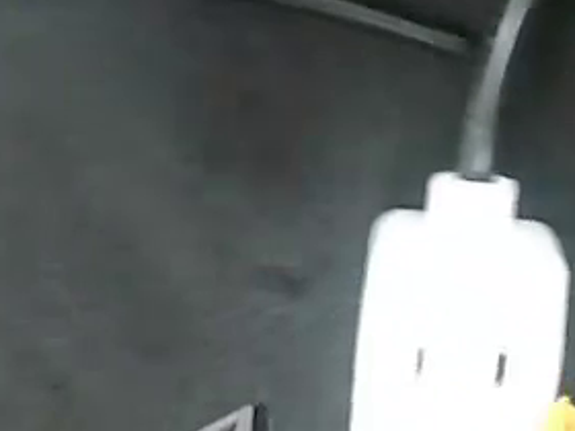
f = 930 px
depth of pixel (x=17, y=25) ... 5.7 in
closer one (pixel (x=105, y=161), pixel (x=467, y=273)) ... pixel (x=467, y=273)
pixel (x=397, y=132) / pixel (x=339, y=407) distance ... 2.0 in
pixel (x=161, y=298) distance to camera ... 6.2 in
